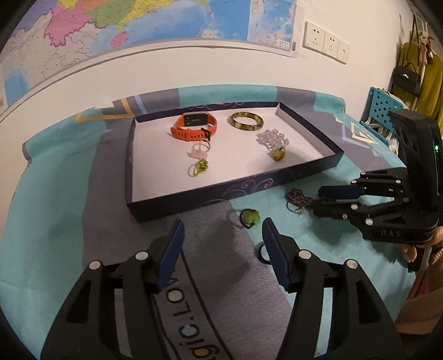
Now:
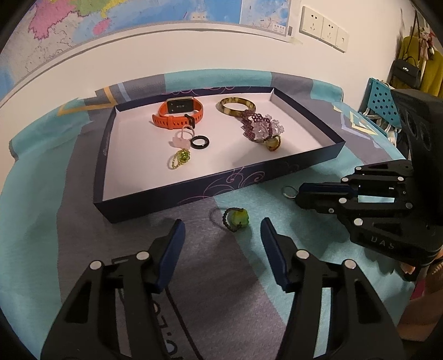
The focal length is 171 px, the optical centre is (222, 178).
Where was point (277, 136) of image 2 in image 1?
[283, 148]
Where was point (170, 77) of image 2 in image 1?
[183, 92]
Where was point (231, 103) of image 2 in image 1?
[240, 118]
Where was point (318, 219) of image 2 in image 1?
[320, 220]
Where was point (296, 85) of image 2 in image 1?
[300, 99]
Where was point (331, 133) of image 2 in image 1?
[331, 144]
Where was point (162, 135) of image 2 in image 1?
[180, 146]
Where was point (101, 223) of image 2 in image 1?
[128, 223]
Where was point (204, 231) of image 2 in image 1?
[222, 228]
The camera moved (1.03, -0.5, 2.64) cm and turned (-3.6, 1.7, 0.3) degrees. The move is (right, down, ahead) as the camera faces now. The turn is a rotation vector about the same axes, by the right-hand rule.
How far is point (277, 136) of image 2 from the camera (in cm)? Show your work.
Same point in image 1: (283, 148)
Lens distortion: small
Corrected for the turn = (283, 148) rotated by (3.6, -1.7, -0.3) degrees = (278, 137)
Disparity in x = 278 − 277 = 1 px, too small to triangulate
Depth by eye ≈ 20.7 cm
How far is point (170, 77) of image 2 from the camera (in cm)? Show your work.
Same point in image 1: (183, 92)
Lens distortion: too large to triangulate
Depth by eye ≈ 28.0 cm
